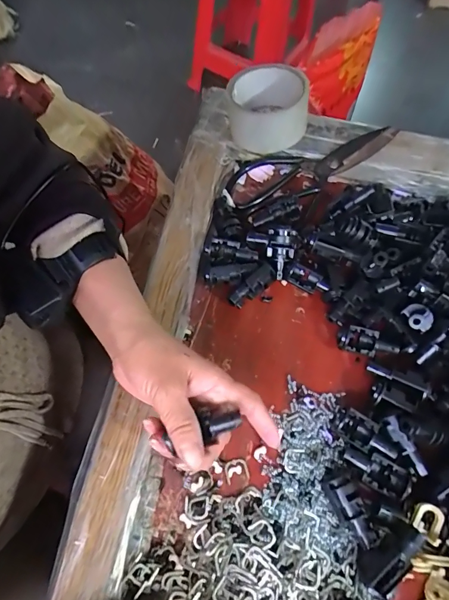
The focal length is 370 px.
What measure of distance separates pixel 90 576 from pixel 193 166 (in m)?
0.373

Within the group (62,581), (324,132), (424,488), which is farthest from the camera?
(324,132)

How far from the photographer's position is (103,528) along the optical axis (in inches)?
10.55

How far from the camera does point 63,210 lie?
0.306m

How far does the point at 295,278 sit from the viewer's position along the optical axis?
0.371m

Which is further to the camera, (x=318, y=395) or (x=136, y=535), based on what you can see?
(x=318, y=395)

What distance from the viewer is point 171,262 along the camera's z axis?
36.1cm

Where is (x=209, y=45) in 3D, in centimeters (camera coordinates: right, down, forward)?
(-6.0, -105.1, 153.8)

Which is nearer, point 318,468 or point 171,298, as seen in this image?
point 318,468

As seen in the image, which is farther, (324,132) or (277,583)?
(324,132)

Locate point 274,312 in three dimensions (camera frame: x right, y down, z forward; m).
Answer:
(0.049, 0.013, 0.366)

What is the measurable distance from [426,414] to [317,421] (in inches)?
3.48

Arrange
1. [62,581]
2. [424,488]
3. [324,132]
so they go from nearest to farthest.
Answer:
[62,581], [424,488], [324,132]

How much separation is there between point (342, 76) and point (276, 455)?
2.262 feet

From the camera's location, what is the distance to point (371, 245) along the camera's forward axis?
35.8cm

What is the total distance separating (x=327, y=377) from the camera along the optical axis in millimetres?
338

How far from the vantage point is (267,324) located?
35.9 cm

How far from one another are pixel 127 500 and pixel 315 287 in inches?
9.70

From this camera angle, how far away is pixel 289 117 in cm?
38.6

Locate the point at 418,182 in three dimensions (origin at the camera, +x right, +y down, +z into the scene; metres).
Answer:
(0.221, -0.134, 0.424)

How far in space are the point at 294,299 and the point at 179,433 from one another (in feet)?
0.619

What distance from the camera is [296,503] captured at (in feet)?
0.948

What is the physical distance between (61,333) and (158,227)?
0.553m
